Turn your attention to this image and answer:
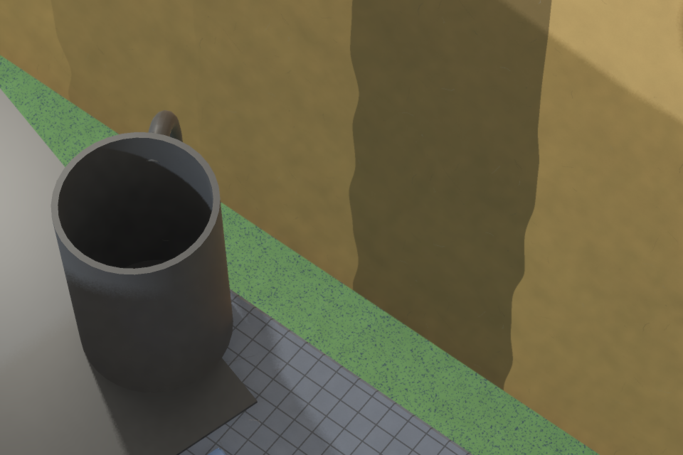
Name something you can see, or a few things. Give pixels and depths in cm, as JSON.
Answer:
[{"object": "mug", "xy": [141, 226], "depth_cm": 101.0}]

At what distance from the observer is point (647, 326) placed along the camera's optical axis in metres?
1.536

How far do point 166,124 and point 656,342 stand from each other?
66.5 centimetres

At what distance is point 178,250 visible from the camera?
3.368 ft

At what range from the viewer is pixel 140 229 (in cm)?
101.2

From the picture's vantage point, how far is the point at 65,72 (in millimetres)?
1890

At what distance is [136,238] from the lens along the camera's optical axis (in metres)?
1.018

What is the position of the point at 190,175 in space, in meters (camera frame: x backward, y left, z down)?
(-0.959, 0.068, -0.024)

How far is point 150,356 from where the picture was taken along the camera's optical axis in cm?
97.3

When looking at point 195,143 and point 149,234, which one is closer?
point 149,234

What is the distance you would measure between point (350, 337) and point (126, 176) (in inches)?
33.11

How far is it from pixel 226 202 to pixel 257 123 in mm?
168

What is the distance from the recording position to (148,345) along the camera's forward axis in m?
0.964

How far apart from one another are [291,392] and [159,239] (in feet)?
0.320

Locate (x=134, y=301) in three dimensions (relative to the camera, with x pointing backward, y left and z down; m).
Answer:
(-0.930, 0.091, 0.032)

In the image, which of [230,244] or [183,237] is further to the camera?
[230,244]

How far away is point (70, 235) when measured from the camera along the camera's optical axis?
966 millimetres

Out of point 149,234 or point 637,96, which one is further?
point 637,96
